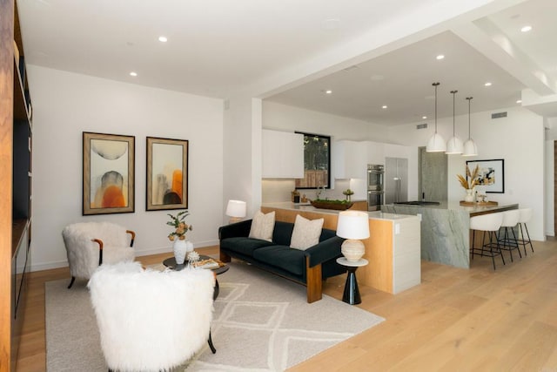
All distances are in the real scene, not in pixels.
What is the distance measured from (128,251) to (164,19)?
9.45ft

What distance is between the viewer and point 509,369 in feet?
7.70

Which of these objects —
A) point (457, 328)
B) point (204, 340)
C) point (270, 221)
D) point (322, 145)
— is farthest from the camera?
point (322, 145)

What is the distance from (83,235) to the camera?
3918 millimetres

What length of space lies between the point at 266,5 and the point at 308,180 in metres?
4.84

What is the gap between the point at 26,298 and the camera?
12.3 ft

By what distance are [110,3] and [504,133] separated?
323 inches

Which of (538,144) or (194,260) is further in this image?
(538,144)

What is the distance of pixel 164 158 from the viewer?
19.4ft

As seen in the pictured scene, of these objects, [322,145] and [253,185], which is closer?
[253,185]

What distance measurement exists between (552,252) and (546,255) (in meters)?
0.41

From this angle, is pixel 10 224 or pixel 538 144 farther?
pixel 538 144

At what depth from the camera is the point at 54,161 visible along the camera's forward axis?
491 cm

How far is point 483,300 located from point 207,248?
4634mm

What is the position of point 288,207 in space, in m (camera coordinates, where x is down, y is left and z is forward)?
(0.38, -0.18, 5.61)

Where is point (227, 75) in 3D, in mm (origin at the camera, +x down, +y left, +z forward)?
(-1821, 839, 5242)

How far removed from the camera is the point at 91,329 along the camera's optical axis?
2.97 metres

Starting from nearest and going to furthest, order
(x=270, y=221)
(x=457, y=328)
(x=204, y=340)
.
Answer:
1. (x=204, y=340)
2. (x=457, y=328)
3. (x=270, y=221)

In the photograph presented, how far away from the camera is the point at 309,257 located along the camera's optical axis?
3.57 metres

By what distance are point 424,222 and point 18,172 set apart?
5806 mm

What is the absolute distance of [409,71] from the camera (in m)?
4.96

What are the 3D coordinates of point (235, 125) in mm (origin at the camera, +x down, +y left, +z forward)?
(-1209, 855, 6312)

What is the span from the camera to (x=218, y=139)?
6.63 m
